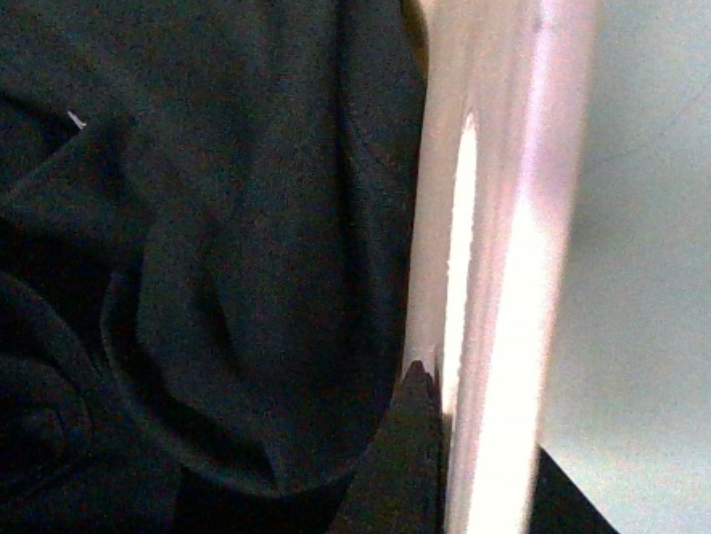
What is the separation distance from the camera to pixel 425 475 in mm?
74

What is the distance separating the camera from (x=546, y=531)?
6.6 cm

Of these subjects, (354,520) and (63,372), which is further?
(63,372)

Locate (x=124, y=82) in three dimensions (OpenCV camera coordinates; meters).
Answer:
(-0.064, -0.051, 0.176)

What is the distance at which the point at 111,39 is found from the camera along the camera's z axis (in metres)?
0.177

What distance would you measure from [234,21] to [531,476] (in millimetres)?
144

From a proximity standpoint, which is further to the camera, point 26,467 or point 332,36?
point 26,467

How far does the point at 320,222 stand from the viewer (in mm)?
156

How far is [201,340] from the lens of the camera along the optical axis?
0.175 meters

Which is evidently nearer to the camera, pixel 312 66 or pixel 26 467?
pixel 312 66

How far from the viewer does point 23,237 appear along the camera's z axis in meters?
0.212

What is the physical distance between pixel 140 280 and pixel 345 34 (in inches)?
3.86

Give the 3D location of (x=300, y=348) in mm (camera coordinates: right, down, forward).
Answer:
(-14, 20, 160)

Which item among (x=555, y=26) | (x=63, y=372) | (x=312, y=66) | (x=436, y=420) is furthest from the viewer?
(x=63, y=372)

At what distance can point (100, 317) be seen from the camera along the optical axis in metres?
0.198

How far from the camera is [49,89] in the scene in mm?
196

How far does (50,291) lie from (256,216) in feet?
0.305

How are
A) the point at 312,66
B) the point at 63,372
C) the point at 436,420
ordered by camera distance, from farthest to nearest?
the point at 63,372
the point at 312,66
the point at 436,420

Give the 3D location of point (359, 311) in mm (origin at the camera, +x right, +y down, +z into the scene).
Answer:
(1, 11, 164)

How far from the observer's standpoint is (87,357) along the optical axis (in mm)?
204

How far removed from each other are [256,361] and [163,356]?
0.034m

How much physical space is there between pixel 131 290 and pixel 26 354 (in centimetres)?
4.4
